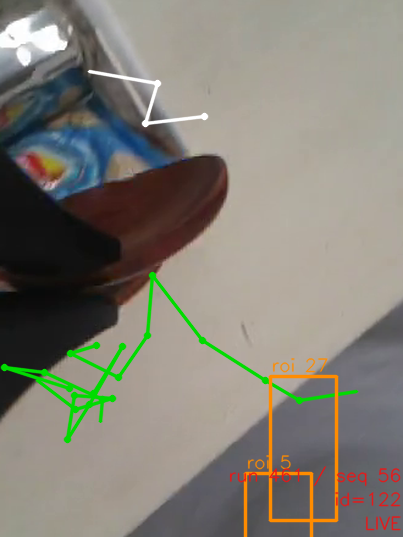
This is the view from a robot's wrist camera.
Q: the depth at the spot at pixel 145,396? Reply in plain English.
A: It's about 45.2 cm away.
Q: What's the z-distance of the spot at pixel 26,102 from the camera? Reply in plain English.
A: Roughly 32.7 cm from the viewpoint.
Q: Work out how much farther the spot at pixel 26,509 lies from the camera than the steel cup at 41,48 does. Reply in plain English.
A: About 13.2 cm further away.
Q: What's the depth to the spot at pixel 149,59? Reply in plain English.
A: Roughly 38.9 cm.
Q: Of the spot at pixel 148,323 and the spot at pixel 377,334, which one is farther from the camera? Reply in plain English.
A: the spot at pixel 377,334
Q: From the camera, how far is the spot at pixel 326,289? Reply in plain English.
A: About 47.4 cm from the camera.
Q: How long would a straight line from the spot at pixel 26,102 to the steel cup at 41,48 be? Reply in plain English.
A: About 3.0 cm, straight-line.
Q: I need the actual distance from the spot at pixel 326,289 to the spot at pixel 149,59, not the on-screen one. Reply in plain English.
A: 21.9 cm or so.
